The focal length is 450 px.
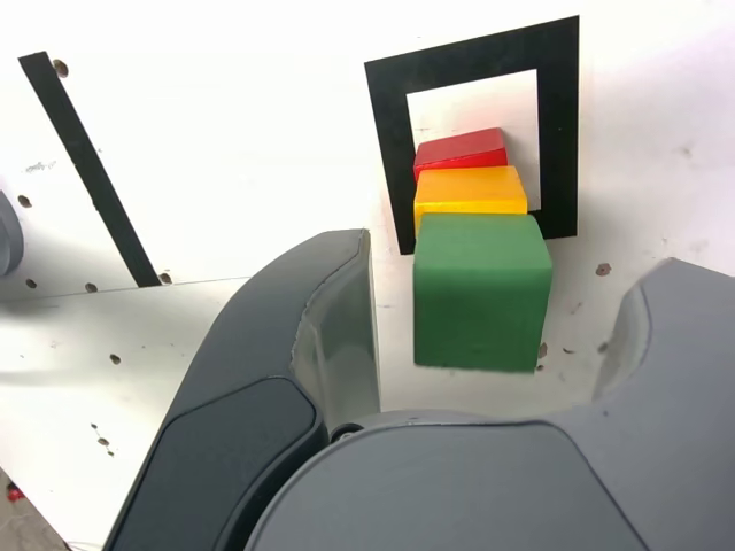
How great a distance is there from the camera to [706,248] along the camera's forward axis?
23.3cm

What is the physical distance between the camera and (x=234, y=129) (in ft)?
0.803

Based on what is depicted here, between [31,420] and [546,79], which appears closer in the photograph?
[546,79]

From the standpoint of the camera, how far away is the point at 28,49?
243 mm

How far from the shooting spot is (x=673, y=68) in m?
0.196

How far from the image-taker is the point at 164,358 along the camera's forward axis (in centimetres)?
34.6

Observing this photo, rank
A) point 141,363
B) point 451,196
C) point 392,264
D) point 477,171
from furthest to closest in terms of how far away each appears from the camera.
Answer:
1. point 141,363
2. point 392,264
3. point 477,171
4. point 451,196

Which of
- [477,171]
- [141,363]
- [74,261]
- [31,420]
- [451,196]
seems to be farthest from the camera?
[31,420]

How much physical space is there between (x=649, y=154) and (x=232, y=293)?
0.830 feet

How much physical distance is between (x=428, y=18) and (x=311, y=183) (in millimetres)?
101

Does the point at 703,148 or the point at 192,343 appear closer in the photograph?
the point at 703,148

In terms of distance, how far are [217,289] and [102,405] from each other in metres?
0.188

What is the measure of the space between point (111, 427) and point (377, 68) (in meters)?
0.384

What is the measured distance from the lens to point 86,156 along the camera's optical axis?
0.269 m

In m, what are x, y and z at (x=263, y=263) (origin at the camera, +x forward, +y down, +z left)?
(0.286, -0.008, 0.064)

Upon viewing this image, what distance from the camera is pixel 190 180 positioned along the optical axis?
0.265 metres

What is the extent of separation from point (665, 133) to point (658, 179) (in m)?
0.022

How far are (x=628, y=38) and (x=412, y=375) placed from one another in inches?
8.83

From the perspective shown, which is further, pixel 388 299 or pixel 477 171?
pixel 388 299

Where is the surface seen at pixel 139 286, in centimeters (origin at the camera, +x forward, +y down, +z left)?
(31.3, 0.7, 15.8)

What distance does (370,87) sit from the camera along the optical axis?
22.2cm

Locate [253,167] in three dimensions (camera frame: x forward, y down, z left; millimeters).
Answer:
(254, -62, 63)

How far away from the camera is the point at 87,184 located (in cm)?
27.9
